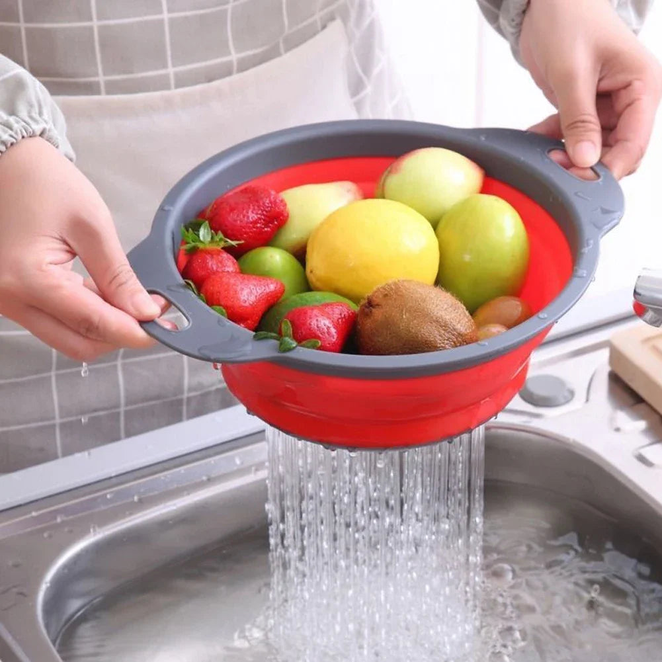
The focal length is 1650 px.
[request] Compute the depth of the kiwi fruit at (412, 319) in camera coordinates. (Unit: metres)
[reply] 0.858 m
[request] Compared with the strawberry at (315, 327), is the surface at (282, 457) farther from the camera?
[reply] Yes
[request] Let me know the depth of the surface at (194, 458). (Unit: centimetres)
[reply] 106.9 cm
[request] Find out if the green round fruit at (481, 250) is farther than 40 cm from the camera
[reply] Yes
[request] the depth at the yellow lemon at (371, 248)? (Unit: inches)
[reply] 36.6 in
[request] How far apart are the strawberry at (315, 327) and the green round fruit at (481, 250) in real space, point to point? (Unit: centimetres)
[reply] 12.8 cm
